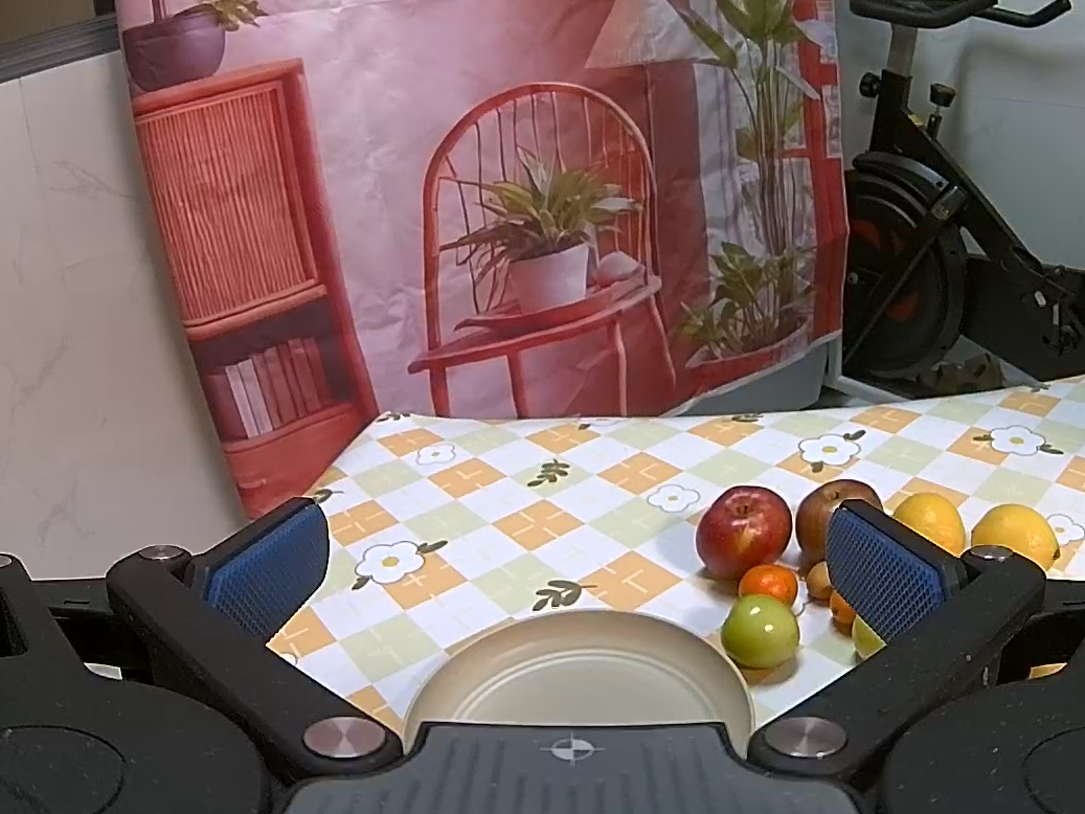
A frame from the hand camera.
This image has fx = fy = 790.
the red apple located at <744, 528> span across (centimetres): 7
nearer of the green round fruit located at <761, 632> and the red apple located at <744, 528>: green round fruit
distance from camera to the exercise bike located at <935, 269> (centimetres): 149
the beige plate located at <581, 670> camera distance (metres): 0.46
